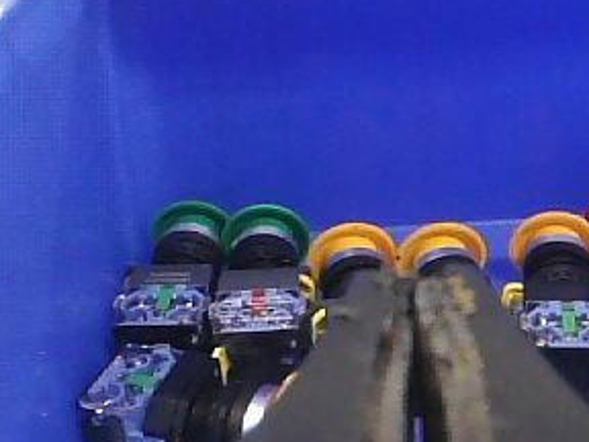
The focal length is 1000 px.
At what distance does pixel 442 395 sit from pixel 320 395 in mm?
13

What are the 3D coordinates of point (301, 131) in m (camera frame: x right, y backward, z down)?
(0.003, -0.450, -0.040)

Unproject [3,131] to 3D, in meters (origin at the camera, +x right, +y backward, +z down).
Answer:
(-0.088, -0.319, -0.028)

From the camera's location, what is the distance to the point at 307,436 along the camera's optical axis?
8.6 cm

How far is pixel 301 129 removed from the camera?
1.474 feet

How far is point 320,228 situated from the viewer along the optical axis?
1.558 feet

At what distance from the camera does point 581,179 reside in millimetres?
454

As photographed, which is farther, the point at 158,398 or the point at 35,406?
the point at 158,398

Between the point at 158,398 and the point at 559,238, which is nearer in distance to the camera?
the point at 158,398

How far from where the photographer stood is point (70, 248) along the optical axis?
1.218 ft

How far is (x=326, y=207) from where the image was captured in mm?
469

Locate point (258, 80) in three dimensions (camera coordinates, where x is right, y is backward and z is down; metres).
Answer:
(-0.016, -0.438, -0.061)

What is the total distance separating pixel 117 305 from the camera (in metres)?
0.40

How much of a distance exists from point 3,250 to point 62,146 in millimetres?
64

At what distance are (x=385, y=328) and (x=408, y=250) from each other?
29.9 cm

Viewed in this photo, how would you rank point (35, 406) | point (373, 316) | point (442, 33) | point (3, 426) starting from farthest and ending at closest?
1. point (442, 33)
2. point (35, 406)
3. point (3, 426)
4. point (373, 316)

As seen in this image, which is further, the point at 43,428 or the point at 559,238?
the point at 559,238

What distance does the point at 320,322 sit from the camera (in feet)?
1.30

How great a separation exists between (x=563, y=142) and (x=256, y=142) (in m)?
0.14

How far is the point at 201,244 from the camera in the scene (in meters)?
0.43

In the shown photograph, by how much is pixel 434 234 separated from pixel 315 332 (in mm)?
61

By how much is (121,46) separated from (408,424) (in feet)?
1.11

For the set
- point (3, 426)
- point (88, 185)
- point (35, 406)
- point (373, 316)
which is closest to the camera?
point (373, 316)
